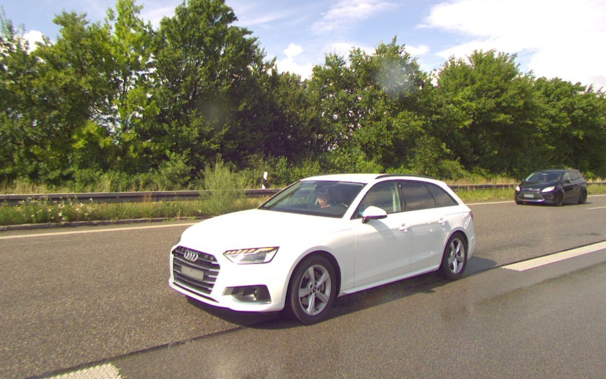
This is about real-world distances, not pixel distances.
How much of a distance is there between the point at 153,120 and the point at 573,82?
37.9 m

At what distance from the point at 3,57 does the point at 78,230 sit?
7.77 meters

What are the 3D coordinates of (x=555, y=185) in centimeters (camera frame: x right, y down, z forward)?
(1085, -22, 2046)

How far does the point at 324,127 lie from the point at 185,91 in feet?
28.4

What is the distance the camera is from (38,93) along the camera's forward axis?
46.1 ft

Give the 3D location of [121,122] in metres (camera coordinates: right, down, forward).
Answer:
(-6.96, -2.48, 16.42)

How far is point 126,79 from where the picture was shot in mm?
17970

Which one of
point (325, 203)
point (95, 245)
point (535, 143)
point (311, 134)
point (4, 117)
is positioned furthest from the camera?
point (535, 143)

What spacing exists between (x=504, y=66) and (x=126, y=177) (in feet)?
92.1

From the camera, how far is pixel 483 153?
33.5 m

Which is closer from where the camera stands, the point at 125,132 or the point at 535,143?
the point at 125,132

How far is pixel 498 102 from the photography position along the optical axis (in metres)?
30.3

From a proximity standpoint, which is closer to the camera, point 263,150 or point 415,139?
point 263,150

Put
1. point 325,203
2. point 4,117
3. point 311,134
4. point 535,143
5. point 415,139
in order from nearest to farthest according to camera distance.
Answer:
point 325,203 < point 4,117 < point 311,134 < point 415,139 < point 535,143

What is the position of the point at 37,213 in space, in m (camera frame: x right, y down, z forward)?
(-6.67, 0.60, 10.65)

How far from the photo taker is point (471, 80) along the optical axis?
1264 inches

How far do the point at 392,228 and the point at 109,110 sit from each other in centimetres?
1679

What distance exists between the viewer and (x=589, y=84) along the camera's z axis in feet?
140

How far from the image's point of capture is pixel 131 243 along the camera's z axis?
27.1 ft

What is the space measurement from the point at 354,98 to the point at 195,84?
16639 millimetres

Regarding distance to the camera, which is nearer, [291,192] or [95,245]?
[291,192]

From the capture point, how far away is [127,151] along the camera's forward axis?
16.8 metres

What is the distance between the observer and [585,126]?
42248 millimetres
